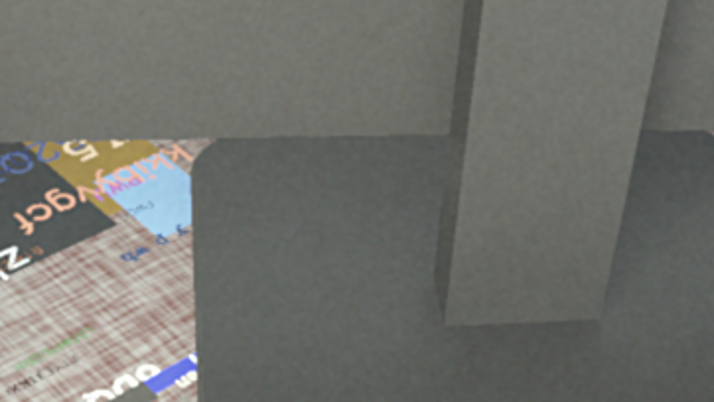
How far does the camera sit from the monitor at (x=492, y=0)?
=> It's roughly 416 millimetres from the lens.
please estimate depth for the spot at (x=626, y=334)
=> Looks like 497 millimetres.
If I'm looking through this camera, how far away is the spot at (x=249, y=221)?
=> Approximately 534 millimetres.
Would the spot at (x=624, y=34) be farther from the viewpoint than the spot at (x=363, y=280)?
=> No
